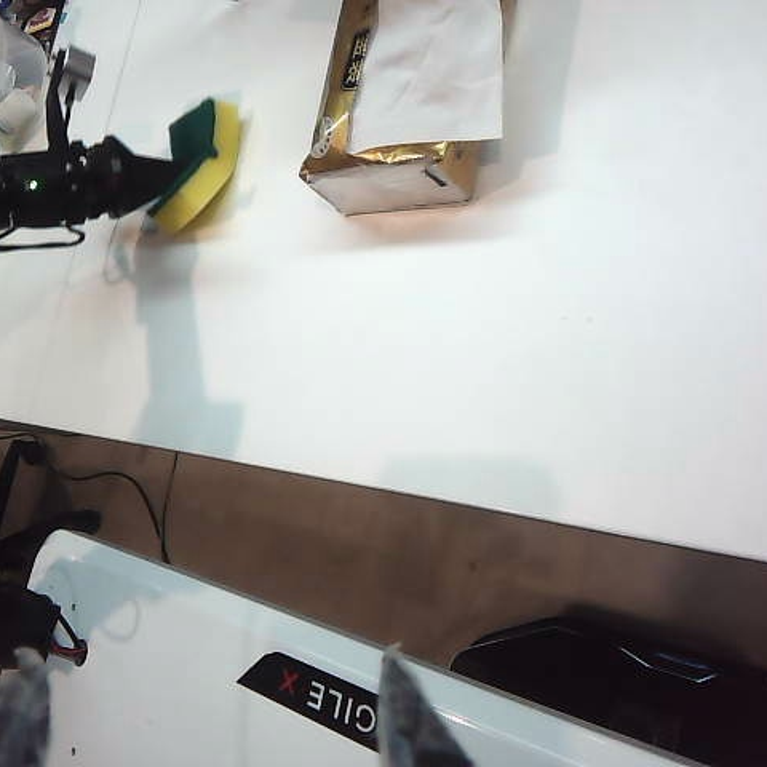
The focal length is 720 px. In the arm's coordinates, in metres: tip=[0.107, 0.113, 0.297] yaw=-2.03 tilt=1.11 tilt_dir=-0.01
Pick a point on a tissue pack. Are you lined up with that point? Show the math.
Tissue pack: at (401, 174)
Spot straight below the gripper: (727, 683)
Gap right in the picture: about -0.104 m
Gap up in the picture: about 0.267 m
Picture right, in the arm's axes = (cos(yaw), sin(yaw)) = (cos(-2.03), sin(-2.03)) = (-0.443, -0.896)
Picture up, in the arm's axes = (-sin(yaw), cos(yaw)) = (0.896, -0.443)
Move = gap right * picture right + gap up * picture up = -0.104 * (-0.443, -0.896) + 0.267 * (0.896, -0.443) = (0.285, -0.025) m
New position = tip + move = (0.107, 0.113) + (0.285, -0.025) = (0.392, 0.088) m
Distance to move = sqrt(0.285^2 + (-0.025)^2) = 0.286 m
Lined up (within 0.02 m)? 0.286 >= 0.02, so no
